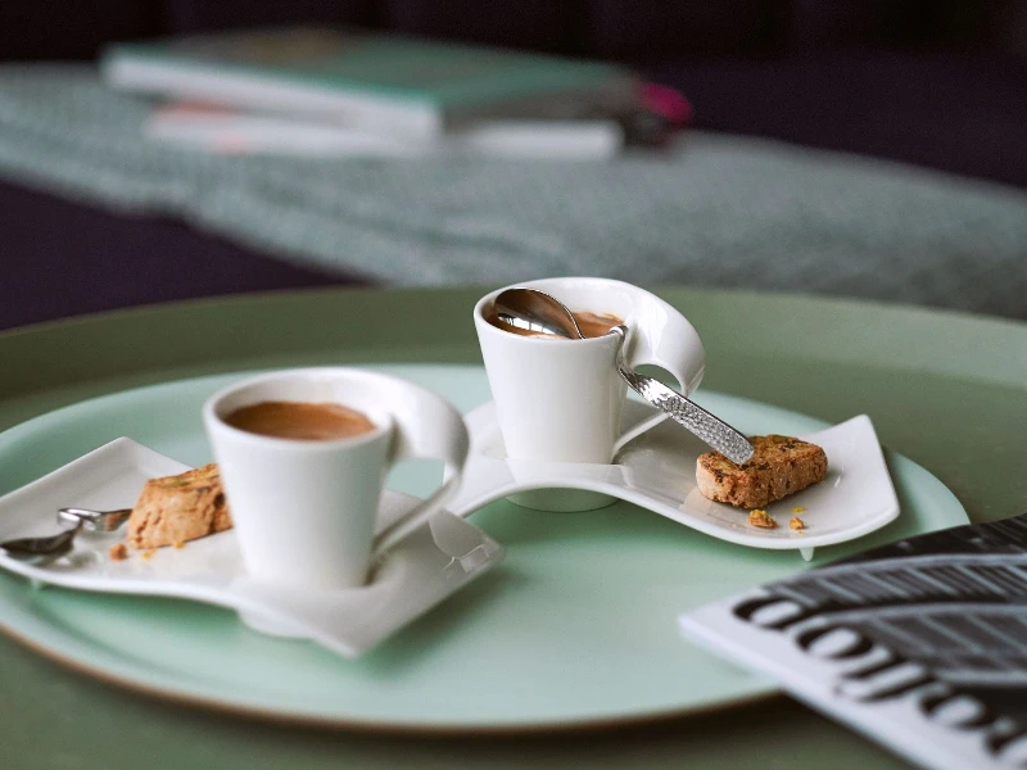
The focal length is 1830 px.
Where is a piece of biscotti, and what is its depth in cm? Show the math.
Position in the image: (761, 472)
Opposite edges: (699, 484), (826, 460)
Size in pixels = sqrt((826 - 699)**2 + (484 - 460)**2) = 129 px
True size ~ 4.9 cm
Distance = focal length * true size / size in pixels = 1830 * 4.9 / 129 = 69.5 cm
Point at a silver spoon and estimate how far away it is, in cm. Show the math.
Position in the image: (648, 388)
Opposite edges: (502, 293), (751, 454)
Size in pixels = sqrt((751 - 502)**2 + (454 - 293)**2) = 297 px
True size ~ 11.3 cm
Distance = focal length * true size / size in pixels = 1830 * 11.3 / 297 = 69.6 cm
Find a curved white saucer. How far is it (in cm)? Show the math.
Position in the image: (677, 489)
Opposite edges: (469, 462), (896, 497)
Size in pixels = sqrt((896 - 469)**2 + (497 - 462)**2) = 428 px
True size ~ 16.1 cm
Distance = focal length * true size / size in pixels = 1830 * 16.1 / 428 = 68.8 cm
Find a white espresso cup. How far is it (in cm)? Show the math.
Position in the image: (326, 478)
Opposite edges: (236, 524), (449, 406)
Size in pixels = sqrt((449 - 236)**2 + (524 - 406)**2) = 244 px
True size ~ 8.0 cm
Distance = focal length * true size / size in pixels = 1830 * 8.0 / 244 = 60.0 cm
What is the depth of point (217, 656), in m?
0.59
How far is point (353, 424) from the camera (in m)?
0.62
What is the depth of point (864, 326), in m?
0.93
